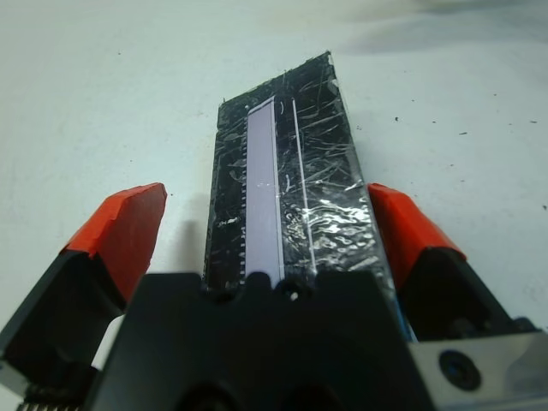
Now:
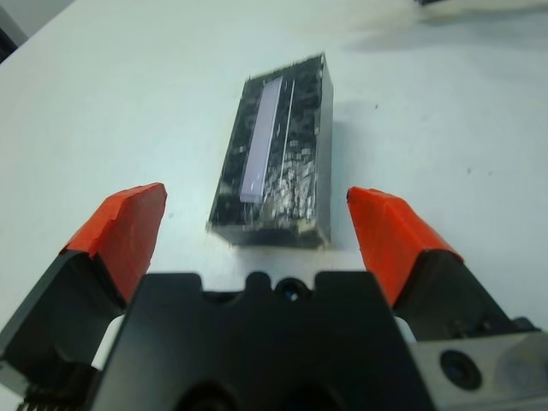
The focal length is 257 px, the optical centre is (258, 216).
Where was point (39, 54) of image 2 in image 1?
out of view
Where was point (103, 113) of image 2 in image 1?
out of view
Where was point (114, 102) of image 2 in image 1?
out of view
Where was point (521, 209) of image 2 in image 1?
out of view
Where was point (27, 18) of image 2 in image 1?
out of view
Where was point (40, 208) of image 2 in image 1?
out of view
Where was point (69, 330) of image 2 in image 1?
on the gripper
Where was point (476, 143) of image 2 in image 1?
out of view
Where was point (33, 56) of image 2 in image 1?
out of view
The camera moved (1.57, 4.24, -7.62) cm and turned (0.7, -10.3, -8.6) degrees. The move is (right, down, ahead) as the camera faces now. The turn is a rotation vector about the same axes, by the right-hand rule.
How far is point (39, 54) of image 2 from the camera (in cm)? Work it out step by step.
Same point in image 1: out of view, so can't triangulate
Depth by eye ≈ 41.5 cm
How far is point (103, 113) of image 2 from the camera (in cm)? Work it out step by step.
Same point in image 1: out of view, so can't triangulate
Depth by eye ≈ 26.8 cm
